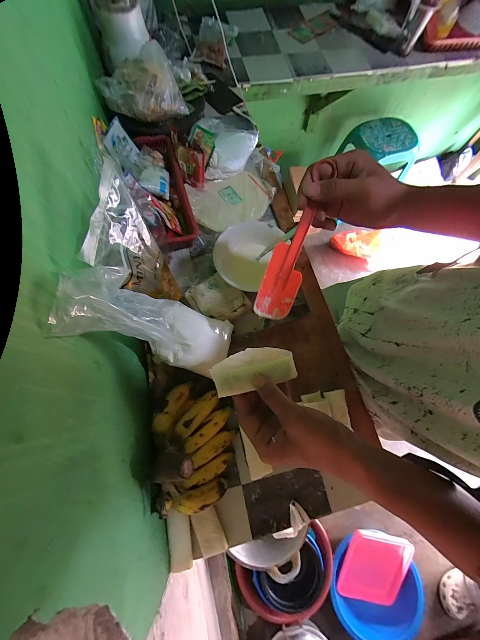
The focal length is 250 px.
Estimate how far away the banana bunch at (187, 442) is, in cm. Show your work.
Edge pixels: (187, 382), (191, 515)
Real size ≈ 20.5 cm
Size in the image = sqrt((191 - 187)^2 + (515 - 382)^2) = 133 px
Depth = focal length * real size / size in the image = 250 * 20.5 / 133 = 38.5 cm
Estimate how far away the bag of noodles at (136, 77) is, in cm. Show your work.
Edge pixels: (145, 42), (185, 115)
Real size ≈ 19.7 cm
Size in the image = sqrt((185 - 145)^2 + (115 - 42)^2) = 83 px
Depth = focal length * real size / size in the image = 250 * 19.7 / 83 = 59.3 cm
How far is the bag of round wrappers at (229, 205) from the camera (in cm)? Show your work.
Edge pixels: (192, 211), (273, 191)
Real size ≈ 19.4 cm
Size in the image = sqrt((273 - 192)^2 + (211 - 191)^2) = 83 px
Depth = focal length * real size / size in the image = 250 * 19.4 / 83 = 58.4 cm
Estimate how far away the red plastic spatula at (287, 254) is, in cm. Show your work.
Edge pixels: (328, 159), (267, 319)
Real size ≈ 21.7 cm
Size in the image = sqrt((328 - 267)^2 + (319 - 159)^2) = 171 px
Depth = focal length * real size / size in the image = 250 * 21.7 / 171 = 31.7 cm
